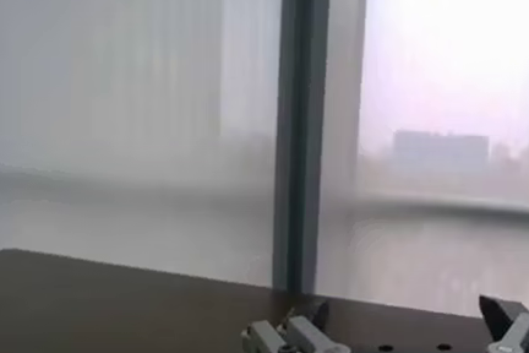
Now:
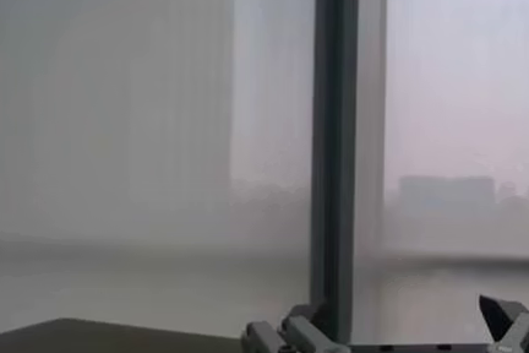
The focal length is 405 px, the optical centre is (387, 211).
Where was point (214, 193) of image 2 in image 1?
[179, 129]
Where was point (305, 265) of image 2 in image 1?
[272, 209]
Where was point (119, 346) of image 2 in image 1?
[68, 280]
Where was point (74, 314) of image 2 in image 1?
[34, 249]
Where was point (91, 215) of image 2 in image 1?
[49, 146]
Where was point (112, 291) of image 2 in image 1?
[73, 227]
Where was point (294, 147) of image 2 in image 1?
[264, 83]
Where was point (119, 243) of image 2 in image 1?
[80, 178]
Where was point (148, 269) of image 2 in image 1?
[111, 206]
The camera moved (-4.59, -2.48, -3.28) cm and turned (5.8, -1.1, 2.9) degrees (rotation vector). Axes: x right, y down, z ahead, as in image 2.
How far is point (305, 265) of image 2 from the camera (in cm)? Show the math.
In image 1: (272, 209)
Lens distortion: small
Corrected for the turn = (272, 209) rotated by (-5.8, 1.1, -2.9) degrees = (281, 256)
Shift in x = 281 − 305 = -24 px
Pixels from centre = 281 − 387 = -106 px
Depth = (focal length × move right − pixels from centre × move ahead) ÷ shift = (405 × (-4.59) − (-106) × (-3.28)) ÷ (-24) = (-1858.95 − 347.68) ÷ (-24) = -2206.63 ÷ (-24) = 91.9 cm
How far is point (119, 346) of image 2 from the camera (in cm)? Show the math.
In image 1: (68, 280)
Lens distortion: small
Corrected for the turn = (68, 280) rotated by (-5.8, 1.1, -2.9) degrees = (78, 338)
Shift in x = 78 − 119 = -41 px
Pixels from centre = 78 − 387 = -309 px
Depth = (focal length × move right − pixels from centre × move ahead) ÷ shift = (405 × (-4.59) − (-309) × (-3.28)) ÷ (-41) = (-1858.95 − 1013.52) ÷ (-41) = -2872.47 ÷ (-41) = 70.1 cm
